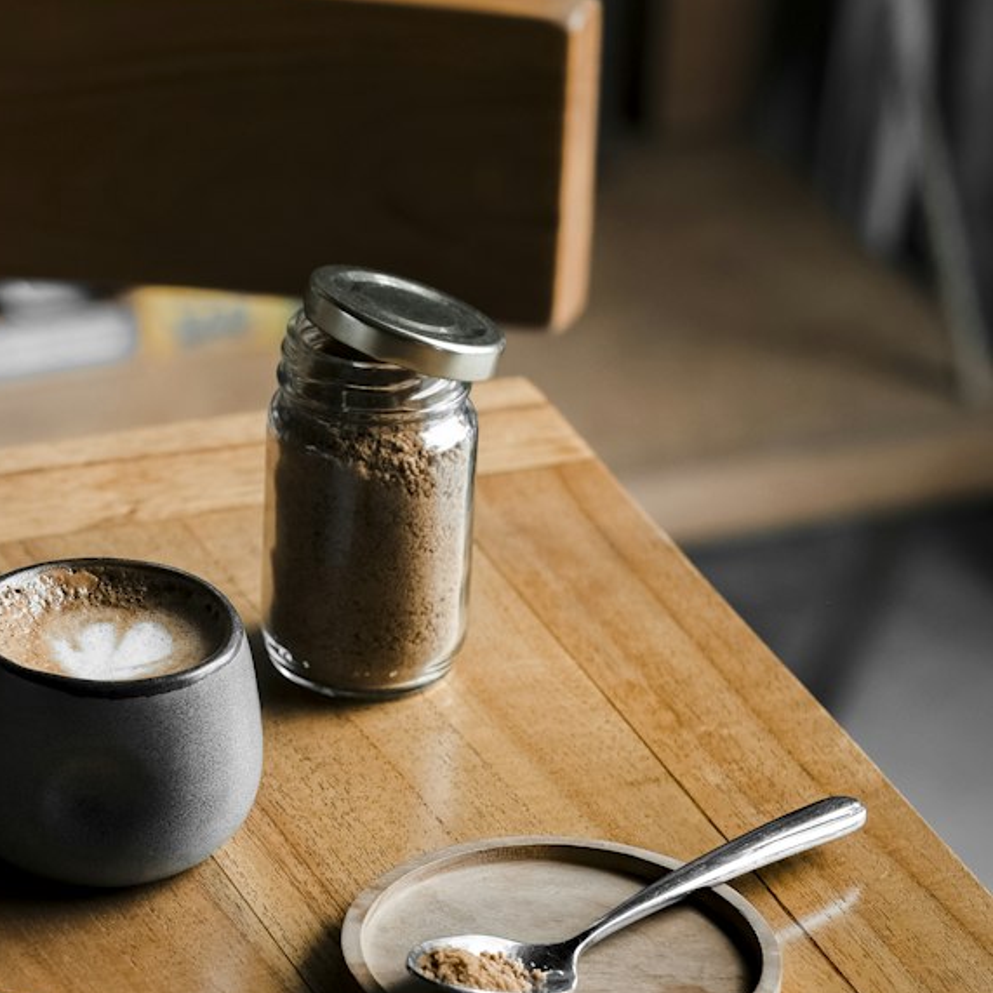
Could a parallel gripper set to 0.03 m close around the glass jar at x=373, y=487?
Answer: no
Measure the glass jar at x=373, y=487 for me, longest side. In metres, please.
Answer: At full length, the glass jar at x=373, y=487 measures close to 0.12 m.
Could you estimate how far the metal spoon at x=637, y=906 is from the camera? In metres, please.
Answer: Relative to the camera, the metal spoon at x=637, y=906 sits at a depth of 1.22 m.
